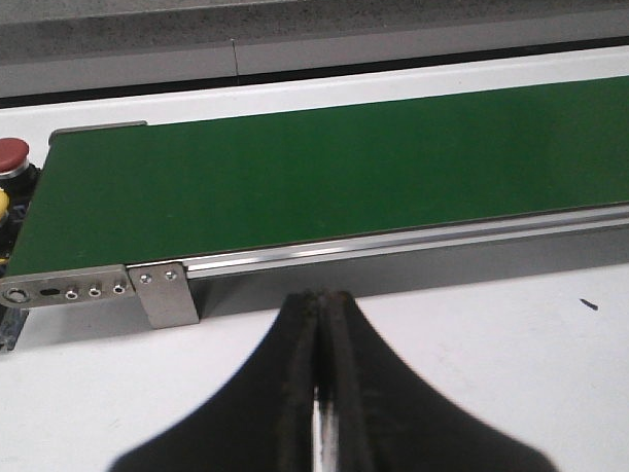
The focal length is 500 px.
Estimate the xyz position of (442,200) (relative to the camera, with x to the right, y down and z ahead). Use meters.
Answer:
(0.089, -0.025, 0.352)

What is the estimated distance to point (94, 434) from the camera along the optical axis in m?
0.32

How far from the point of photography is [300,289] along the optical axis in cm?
39.2

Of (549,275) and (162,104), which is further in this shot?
(162,104)

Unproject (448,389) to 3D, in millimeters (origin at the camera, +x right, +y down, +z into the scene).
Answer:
(87, 100, 337)

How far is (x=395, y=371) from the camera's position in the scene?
0.08 meters

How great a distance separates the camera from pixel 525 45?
0.61 m

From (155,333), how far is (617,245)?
369 mm

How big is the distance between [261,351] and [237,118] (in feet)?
1.17

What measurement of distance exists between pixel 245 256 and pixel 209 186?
70 millimetres

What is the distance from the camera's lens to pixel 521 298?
15.04 inches

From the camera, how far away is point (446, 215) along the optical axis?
0.34 meters

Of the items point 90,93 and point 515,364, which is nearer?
point 515,364

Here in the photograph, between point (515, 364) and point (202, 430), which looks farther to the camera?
point (515, 364)

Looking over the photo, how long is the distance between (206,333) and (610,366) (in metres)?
0.28

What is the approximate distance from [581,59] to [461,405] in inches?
19.14

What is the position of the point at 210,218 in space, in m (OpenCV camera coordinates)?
(-0.071, -0.012, 0.346)

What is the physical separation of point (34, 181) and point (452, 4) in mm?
452

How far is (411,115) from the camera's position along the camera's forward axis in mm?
419

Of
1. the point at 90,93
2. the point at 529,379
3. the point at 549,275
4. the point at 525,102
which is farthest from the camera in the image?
the point at 90,93

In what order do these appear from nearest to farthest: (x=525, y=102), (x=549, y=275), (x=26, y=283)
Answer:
1. (x=26, y=283)
2. (x=549, y=275)
3. (x=525, y=102)

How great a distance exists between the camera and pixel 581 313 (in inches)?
14.67

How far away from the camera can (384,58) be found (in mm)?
593
